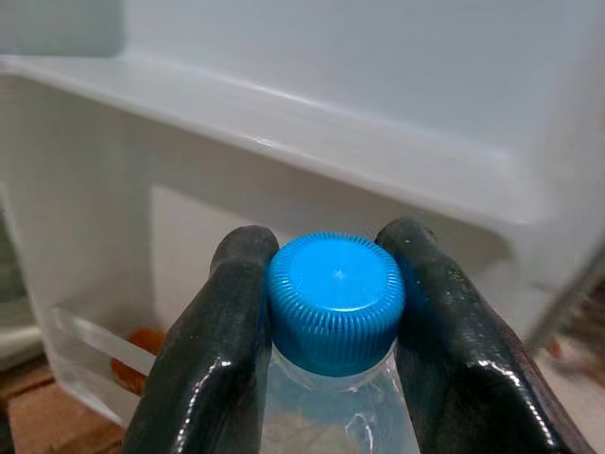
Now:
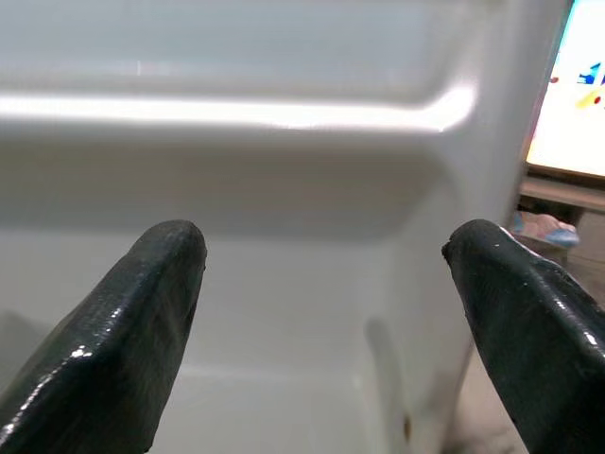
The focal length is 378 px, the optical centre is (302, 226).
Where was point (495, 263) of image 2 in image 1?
on the gripper
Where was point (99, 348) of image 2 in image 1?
on the gripper
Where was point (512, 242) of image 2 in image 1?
on the gripper
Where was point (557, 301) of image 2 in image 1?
on the gripper
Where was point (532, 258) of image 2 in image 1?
on the gripper
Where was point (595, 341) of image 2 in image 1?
on the gripper
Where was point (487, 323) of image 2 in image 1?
on the gripper
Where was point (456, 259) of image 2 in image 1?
on the gripper
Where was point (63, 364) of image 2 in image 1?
on the gripper
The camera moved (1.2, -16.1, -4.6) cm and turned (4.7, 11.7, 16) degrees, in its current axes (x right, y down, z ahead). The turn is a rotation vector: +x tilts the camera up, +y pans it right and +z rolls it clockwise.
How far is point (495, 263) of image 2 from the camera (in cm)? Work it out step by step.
Same point in image 1: it moves with the camera, so can't triangulate
Depth ≈ 8.1 cm
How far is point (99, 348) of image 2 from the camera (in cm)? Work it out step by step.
Same point in image 1: it moves with the camera, so can't triangulate
Depth ≈ 5.6 cm
